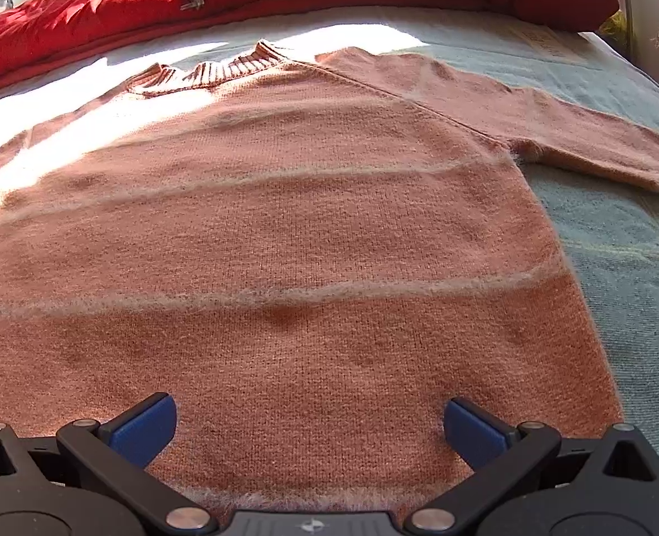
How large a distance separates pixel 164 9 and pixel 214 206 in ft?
1.866

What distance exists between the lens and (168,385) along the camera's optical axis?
0.167 metres

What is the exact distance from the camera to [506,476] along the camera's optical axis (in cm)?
6.6

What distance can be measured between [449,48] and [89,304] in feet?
1.541

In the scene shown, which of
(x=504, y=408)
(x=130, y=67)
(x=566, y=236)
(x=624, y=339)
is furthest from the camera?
(x=130, y=67)

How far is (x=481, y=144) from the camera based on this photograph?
26.4cm

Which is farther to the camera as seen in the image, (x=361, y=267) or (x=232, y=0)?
(x=232, y=0)

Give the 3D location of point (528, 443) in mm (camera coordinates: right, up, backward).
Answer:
(44, -37, -78)

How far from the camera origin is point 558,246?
0.635 ft

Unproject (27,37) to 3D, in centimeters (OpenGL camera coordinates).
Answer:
(-58.9, 48.0, -56.8)

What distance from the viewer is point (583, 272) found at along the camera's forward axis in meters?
0.204

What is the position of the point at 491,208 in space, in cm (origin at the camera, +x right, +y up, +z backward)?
(9.4, 3.6, -22.7)

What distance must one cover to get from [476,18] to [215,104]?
486 millimetres

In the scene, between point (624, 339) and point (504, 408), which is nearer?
point (504, 408)

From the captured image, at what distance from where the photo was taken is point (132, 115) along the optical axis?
35.0 centimetres

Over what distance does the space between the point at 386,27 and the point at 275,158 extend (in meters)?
0.352

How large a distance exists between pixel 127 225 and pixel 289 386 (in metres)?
0.147

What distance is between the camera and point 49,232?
235 millimetres

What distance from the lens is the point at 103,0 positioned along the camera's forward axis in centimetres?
57.3

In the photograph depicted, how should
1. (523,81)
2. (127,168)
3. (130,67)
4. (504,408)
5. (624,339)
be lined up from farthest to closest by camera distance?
(130,67) → (523,81) → (127,168) → (624,339) → (504,408)

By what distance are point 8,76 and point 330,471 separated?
0.946 metres

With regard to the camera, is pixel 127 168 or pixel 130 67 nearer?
pixel 127 168

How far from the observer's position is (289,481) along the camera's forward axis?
139 mm
